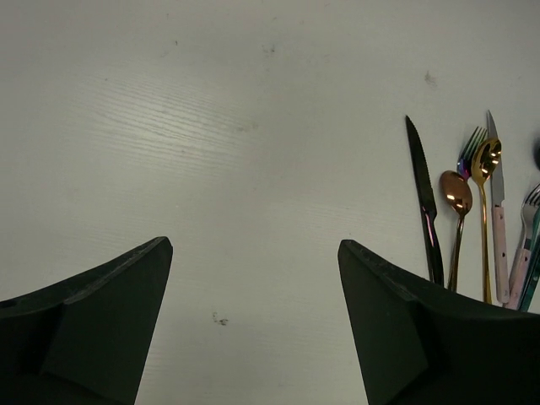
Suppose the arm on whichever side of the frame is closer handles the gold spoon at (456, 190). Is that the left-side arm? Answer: No.
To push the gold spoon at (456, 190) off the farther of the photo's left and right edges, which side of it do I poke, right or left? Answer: Right.
